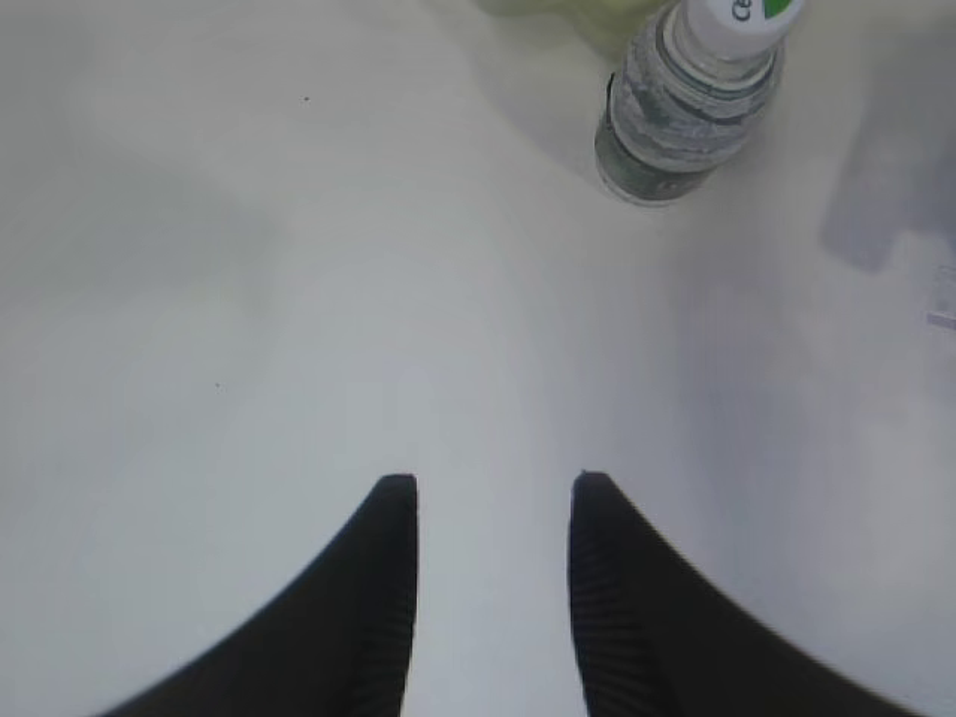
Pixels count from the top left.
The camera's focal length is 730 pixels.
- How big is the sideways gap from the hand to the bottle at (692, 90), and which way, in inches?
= 2.7 to the right
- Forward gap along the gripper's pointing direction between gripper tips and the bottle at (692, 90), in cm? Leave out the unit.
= 16.5
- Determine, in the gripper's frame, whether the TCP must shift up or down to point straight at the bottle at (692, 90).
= up
